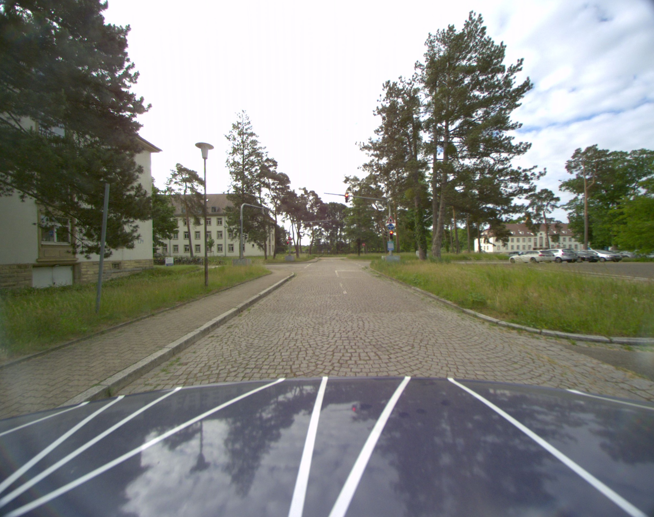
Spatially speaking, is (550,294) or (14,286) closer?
(550,294)

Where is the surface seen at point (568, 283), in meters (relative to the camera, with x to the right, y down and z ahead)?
(6.83, 0.70, 6.97)

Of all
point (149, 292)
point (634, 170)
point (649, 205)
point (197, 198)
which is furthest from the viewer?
point (634, 170)

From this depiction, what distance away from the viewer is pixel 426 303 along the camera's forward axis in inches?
318

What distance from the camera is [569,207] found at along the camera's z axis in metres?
72.4

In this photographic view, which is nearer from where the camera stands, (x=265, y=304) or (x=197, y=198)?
(x=265, y=304)

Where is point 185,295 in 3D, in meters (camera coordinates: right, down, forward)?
(-4.28, 1.10, 7.34)

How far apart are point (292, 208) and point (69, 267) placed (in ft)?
92.6

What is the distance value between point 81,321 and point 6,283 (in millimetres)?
14907

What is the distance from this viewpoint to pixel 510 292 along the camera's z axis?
7885mm

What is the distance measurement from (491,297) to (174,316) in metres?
8.64

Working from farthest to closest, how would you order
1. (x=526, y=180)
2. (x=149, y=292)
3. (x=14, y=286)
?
(x=526, y=180) → (x=14, y=286) → (x=149, y=292)

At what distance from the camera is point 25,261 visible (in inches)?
548

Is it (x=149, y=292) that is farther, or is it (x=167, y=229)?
(x=167, y=229)

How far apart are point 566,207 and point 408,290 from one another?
93.8 m

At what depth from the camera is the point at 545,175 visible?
18627mm

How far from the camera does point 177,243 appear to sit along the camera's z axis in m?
64.1

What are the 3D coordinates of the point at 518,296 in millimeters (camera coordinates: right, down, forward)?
(5508, 1076, 7073)

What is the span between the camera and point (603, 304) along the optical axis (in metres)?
5.80

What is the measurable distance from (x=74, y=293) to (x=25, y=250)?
11.2 metres

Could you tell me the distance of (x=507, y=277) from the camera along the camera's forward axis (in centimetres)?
826

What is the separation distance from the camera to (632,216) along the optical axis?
77.3 feet

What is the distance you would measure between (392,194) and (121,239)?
25.4 metres
